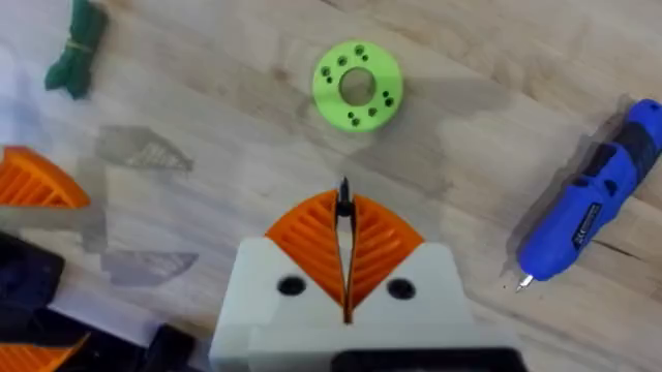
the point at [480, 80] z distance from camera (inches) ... 15
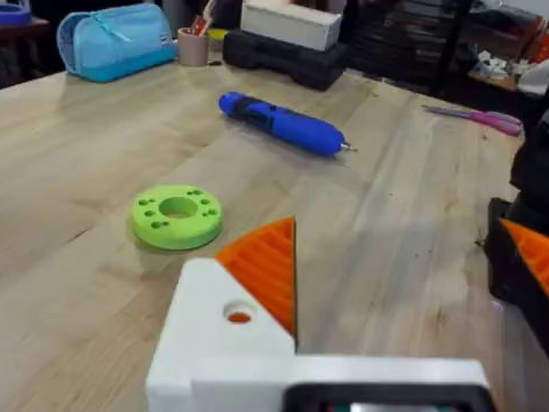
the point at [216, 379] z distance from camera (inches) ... 3
